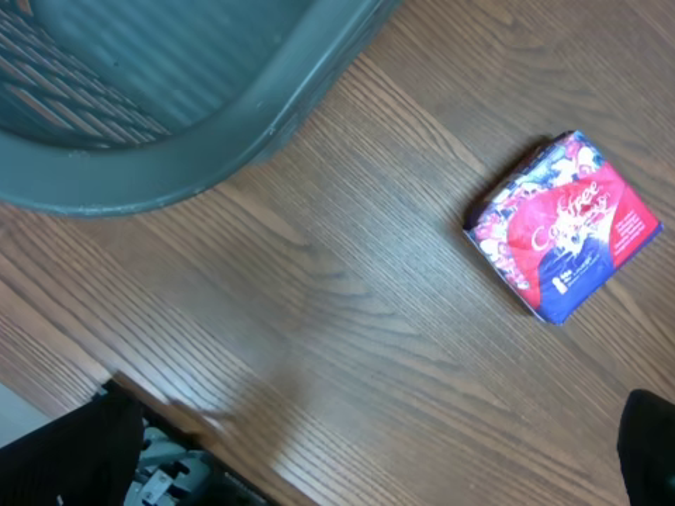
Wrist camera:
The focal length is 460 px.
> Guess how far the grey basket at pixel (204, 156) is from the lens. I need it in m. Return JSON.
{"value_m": 0.185}
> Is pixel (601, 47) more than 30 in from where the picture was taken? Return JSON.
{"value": false}
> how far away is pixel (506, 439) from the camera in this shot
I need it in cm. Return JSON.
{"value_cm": 43.1}
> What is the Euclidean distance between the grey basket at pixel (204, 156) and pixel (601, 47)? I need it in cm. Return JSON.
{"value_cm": 41.5}
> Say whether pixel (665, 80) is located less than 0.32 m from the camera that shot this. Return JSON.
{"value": false}
